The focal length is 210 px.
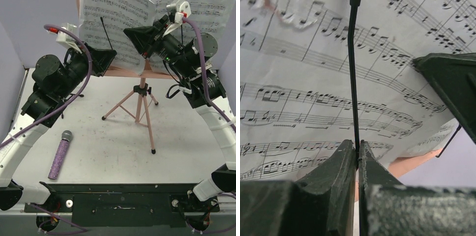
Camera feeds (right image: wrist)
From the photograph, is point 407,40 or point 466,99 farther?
point 466,99

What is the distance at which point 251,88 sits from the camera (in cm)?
10.9

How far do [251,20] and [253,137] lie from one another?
6.8cm

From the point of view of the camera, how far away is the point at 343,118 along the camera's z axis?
0.157 m

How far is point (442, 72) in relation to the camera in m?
0.134

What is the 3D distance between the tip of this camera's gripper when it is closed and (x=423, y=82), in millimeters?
66

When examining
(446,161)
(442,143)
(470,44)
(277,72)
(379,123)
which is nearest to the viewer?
(277,72)

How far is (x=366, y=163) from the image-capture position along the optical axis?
0.098 meters

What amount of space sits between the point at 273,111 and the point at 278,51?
36 millimetres

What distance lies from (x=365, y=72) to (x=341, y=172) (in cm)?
6.8

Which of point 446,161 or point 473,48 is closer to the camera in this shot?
point 473,48

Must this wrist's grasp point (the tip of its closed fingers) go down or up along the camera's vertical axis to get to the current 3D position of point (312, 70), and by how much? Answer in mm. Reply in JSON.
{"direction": "up", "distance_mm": 45}

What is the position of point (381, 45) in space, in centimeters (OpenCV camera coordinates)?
(1.4, -4.1, 12.2)

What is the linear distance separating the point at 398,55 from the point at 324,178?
8.7 centimetres

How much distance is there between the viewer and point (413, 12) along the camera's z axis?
0.113 meters

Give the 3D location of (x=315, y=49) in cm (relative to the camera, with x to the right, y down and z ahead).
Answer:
(-2.2, -3.5, 11.1)

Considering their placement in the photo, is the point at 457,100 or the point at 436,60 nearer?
the point at 436,60

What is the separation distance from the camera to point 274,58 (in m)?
0.104

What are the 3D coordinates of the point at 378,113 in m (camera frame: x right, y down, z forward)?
(0.016, -0.003, 0.165)

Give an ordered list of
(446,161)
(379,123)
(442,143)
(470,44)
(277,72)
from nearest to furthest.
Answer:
(277,72)
(470,44)
(379,123)
(442,143)
(446,161)

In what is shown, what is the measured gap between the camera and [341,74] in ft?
0.425

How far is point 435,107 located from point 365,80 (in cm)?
8.1

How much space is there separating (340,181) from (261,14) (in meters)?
0.076

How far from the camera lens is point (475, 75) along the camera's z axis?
0.450ft

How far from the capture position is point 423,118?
193mm

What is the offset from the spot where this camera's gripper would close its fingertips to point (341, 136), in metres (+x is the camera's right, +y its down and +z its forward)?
(-0.012, -0.004, 0.021)

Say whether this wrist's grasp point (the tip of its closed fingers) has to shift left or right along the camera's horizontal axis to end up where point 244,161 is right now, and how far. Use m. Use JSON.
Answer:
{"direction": "left", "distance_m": 0.070}
